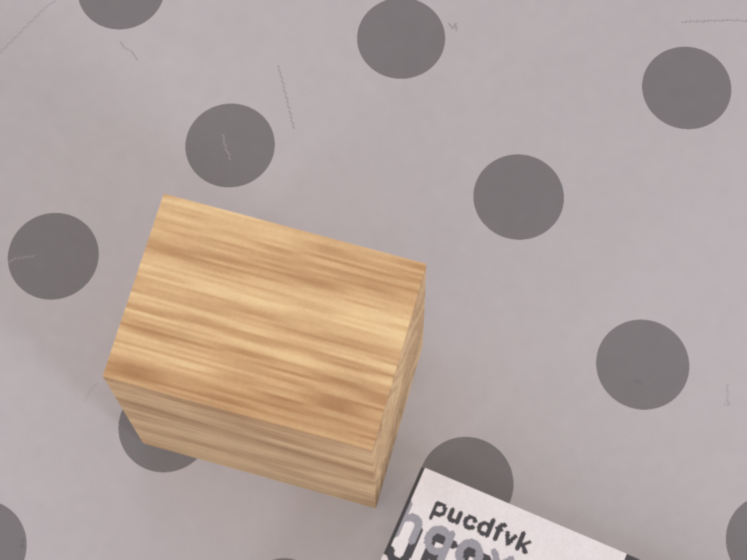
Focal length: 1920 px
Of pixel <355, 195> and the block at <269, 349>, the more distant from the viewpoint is pixel <355, 195>.
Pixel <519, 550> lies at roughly 46.2 cm from the camera.
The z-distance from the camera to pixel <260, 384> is 42.0 cm.
